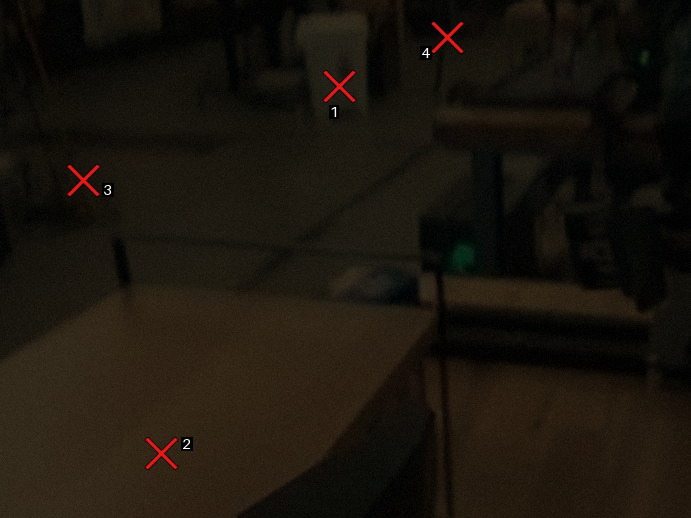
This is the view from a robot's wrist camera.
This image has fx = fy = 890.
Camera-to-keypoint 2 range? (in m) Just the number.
0.39
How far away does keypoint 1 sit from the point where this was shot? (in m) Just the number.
5.39
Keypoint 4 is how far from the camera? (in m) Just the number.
4.93
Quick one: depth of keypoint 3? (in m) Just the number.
4.67
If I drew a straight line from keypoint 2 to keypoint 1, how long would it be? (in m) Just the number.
5.11
